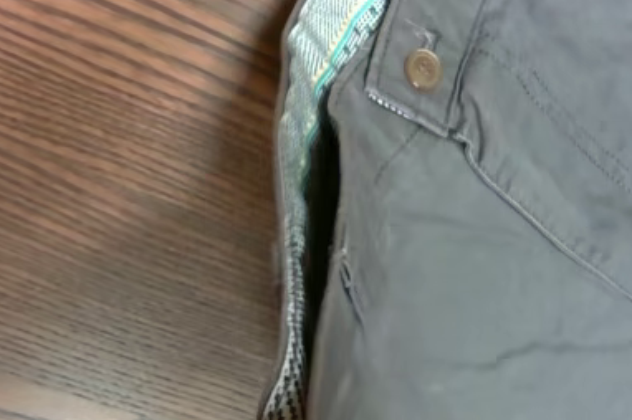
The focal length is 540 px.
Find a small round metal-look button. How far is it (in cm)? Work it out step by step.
Position in the image: (422, 62)
Opposite edges: (423, 48), (423, 91)
Span in pixels = 91 - 48 = 43 px
Real span ≈ 1.7 cm
Distance from the camera = focal length × real span / span in pixels = 540 × 1.7 / 43 = 21.3 cm
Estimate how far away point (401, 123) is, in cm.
22.1
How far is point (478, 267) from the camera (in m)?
0.243
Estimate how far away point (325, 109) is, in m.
0.212
